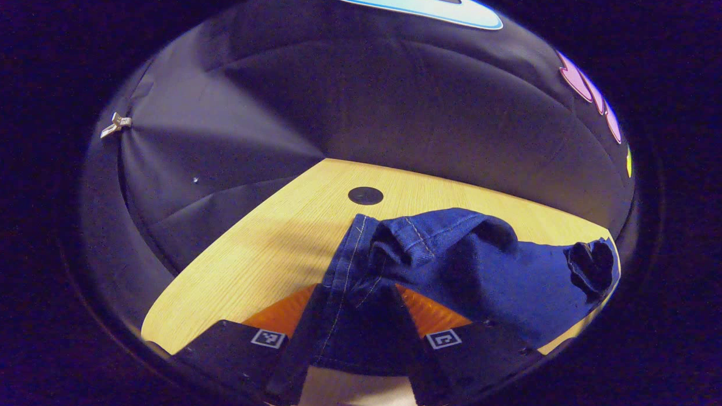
If you stretched a string from the point at <518, 207> straight to the point at <365, 114>, how long would it be? Answer in metres. Digits only.
Answer:
0.36
Is the point at <449, 325> less than 0.03 m away from where the picture was taken?
Answer:
No.
the point at <365, 114> vs the point at <299, 296>, which is further away
Answer:
point at <365, 114>
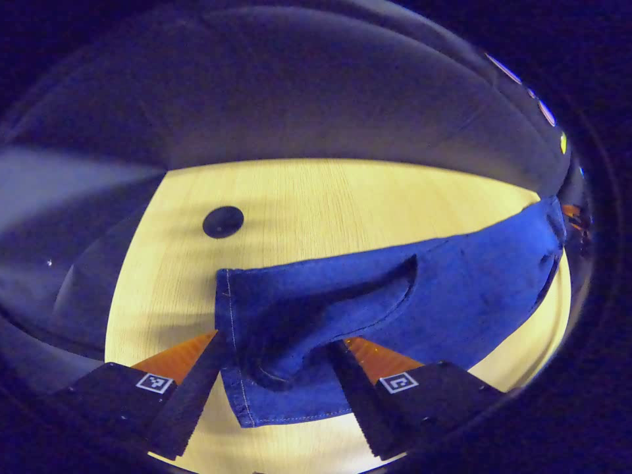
If you stretched a string from the jeans @ <384, 296> straight to the point at <312, 249>, how long would it be? Answer in metres. Digits only.
Answer:
0.11
Is the pale wood-grain table @ <318, 198> less than 0.5 m away from where the picture was taken?
Answer:
Yes.
the jeans @ <384, 296> vs the point at <312, 249>, which is further away
Answer:
point at <312, 249>
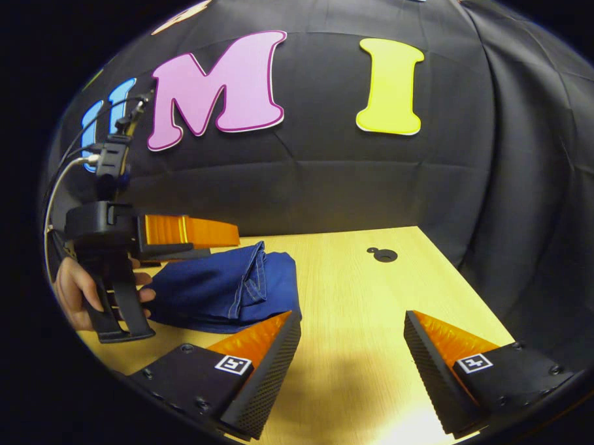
If you stretched a string from the point at <236, 352> straight to the point at <206, 199>, how long would it be? Answer in metres. Digits only.
Answer:
0.50
Is the point at <487, 235> less than 1 m away from where the picture was taken?
Answer:
Yes.
the point at <236, 352> vs the point at <206, 199>, which is further away
Answer:
point at <206, 199>
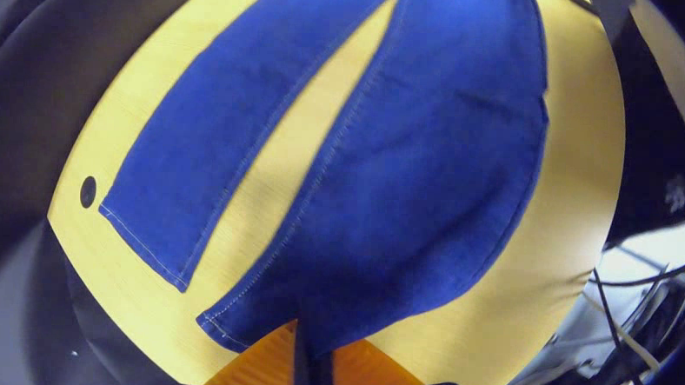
If you stretched a string from the point at <206, 215> straight to the raised jeans @ <368, 141>, how long would it be? Answer in metres. Digits only.
Answer:
0.18
Is the raised jeans @ <368, 141> less than 0.5 m away from where the picture was taken?
Answer:
Yes.
the point at <206, 215> vs the point at <453, 337>, which is further away
Answer:
point at <206, 215>
